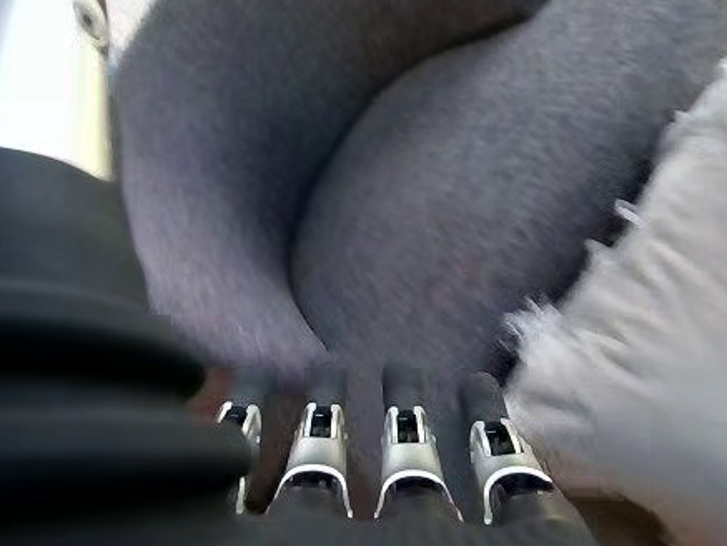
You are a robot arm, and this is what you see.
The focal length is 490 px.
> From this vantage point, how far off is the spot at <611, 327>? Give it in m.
It's roughly 0.382 m from the lens.
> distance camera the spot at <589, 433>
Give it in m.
The spot at <589, 433> sits about 0.372 m away.
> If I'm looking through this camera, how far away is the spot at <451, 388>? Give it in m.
It's 0.439 m away.
